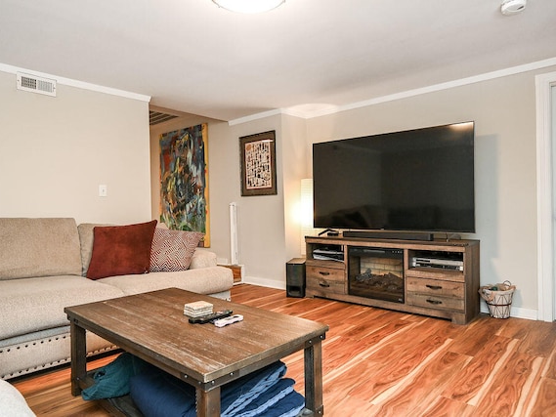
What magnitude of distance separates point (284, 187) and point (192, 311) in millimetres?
2867

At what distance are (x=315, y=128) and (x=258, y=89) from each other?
1179 mm

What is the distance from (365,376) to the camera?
2.19 m

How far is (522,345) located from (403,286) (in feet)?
3.39

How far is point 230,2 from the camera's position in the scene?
2.01 m

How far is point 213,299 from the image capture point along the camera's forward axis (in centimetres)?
213

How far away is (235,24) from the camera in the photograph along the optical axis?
2.42 metres

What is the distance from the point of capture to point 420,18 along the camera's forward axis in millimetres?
2377

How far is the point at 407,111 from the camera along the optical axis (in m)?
3.92

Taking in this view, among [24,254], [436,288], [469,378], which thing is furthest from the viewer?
[436,288]

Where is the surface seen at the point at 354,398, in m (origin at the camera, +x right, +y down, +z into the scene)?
(0.39, 0.97, 1.94)

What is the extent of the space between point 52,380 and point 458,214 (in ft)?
10.5

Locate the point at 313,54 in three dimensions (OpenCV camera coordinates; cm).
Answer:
(27, -118, 291)

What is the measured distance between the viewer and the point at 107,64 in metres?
3.04

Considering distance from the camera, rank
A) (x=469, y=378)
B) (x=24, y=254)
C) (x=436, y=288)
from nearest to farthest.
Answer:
(x=469, y=378) → (x=24, y=254) → (x=436, y=288)

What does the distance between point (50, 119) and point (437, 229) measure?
353 cm

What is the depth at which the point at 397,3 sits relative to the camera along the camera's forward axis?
7.23 feet

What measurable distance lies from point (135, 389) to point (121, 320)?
0.30 m

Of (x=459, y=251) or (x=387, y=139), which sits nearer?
(x=459, y=251)

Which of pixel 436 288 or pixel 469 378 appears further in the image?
pixel 436 288

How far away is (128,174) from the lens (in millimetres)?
3834

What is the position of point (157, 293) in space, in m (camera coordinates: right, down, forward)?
(-0.72, 0.51, 2.28)

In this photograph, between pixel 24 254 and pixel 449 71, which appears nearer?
pixel 24 254
